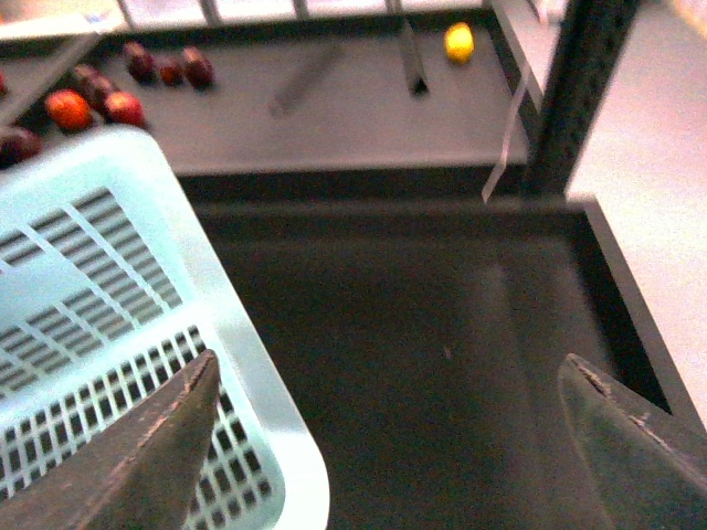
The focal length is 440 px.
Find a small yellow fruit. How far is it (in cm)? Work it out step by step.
Location: (457, 38)
Opposite edges: (445, 43), (473, 43)
Size in pixels = 473 - 445 = 28 px
Actual size ≈ 7.0 cm
Distance = focal length · actual size / size in pixels = 440 · 7.0 / 28 = 110.0 cm
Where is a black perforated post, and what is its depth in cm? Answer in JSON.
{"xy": [594, 30], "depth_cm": 50.9}
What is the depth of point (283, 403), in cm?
19.3
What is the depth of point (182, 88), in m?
1.18
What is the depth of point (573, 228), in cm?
69.4
